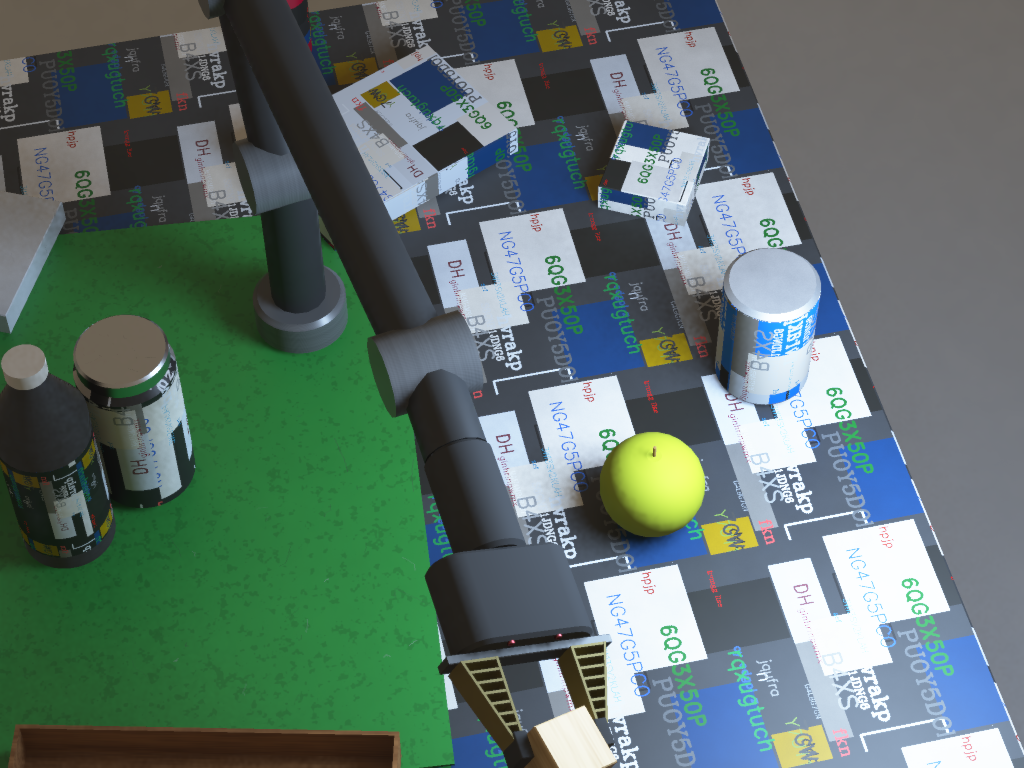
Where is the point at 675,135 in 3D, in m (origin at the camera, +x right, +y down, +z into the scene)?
(0.139, -0.211, 1.964)

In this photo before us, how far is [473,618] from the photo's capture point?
1419mm

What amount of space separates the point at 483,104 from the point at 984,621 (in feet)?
3.266

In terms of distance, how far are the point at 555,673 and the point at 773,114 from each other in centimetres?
160.5

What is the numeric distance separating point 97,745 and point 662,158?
27.22 inches

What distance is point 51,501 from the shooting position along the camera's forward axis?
5.435 feet

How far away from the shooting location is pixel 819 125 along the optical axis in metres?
3.119

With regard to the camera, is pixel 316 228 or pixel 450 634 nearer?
pixel 450 634

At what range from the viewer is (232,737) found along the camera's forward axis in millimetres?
1604

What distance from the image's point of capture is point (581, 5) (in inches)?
82.84

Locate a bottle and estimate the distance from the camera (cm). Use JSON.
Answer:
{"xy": [52, 464], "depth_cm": 162.5}

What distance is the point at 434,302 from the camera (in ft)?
6.188

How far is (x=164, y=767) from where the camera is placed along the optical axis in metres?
1.617

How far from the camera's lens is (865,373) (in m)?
1.838

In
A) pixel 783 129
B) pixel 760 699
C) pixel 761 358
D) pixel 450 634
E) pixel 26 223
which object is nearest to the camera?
pixel 450 634

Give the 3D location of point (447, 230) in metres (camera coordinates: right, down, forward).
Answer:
(-0.054, -0.128, 1.935)

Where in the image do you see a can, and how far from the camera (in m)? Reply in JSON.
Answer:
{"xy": [767, 325], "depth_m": 1.738}

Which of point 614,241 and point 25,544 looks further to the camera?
point 614,241

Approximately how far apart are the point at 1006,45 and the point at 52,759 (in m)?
2.022
